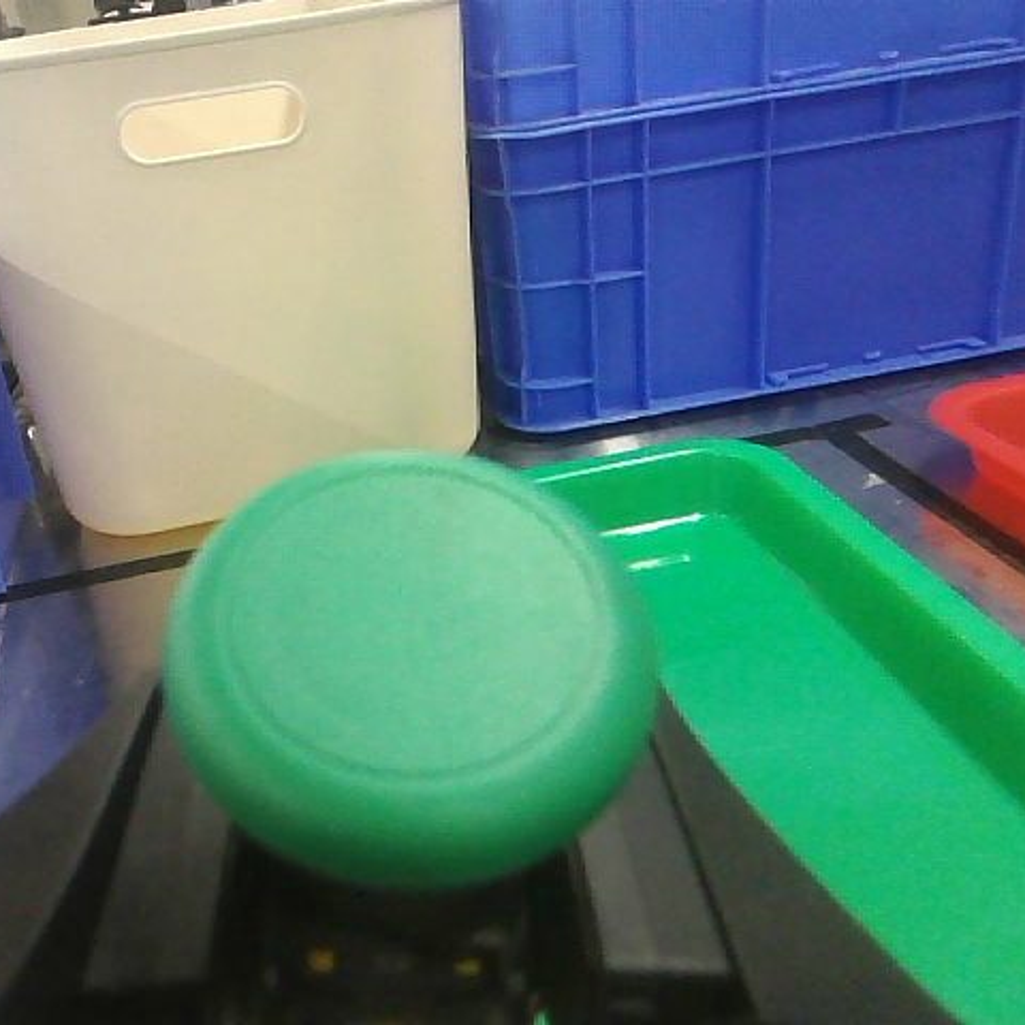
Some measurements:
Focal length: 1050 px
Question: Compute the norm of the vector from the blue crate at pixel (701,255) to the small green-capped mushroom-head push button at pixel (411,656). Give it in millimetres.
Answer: Approximately 510mm.

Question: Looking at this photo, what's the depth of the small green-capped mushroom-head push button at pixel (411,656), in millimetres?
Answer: That's 76mm.

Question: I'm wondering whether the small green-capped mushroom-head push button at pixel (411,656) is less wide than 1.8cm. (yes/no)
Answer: No

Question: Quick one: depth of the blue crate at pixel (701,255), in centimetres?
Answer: It's roughly 54.6cm from the lens.

